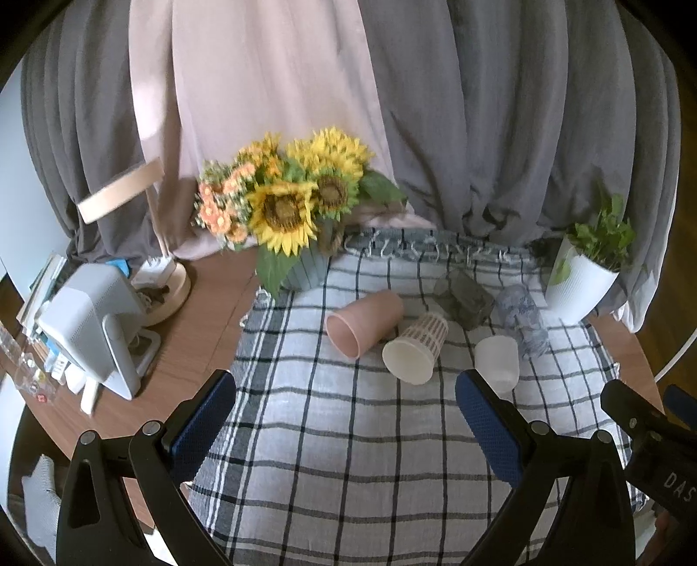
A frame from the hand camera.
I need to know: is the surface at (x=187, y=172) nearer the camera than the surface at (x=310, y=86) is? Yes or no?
no

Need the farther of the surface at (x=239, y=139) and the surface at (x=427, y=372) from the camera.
The surface at (x=239, y=139) lies farther out.

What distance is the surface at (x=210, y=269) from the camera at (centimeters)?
55.7 cm from the camera.

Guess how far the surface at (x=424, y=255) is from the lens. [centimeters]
It's roughly 55.1 cm from the lens.

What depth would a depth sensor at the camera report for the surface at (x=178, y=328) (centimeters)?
Approximately 43.3 cm.

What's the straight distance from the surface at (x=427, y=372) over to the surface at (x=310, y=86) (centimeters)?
Close to 48.2 cm.

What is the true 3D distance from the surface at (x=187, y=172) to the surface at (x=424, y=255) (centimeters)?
The distance is about 57.9 cm.

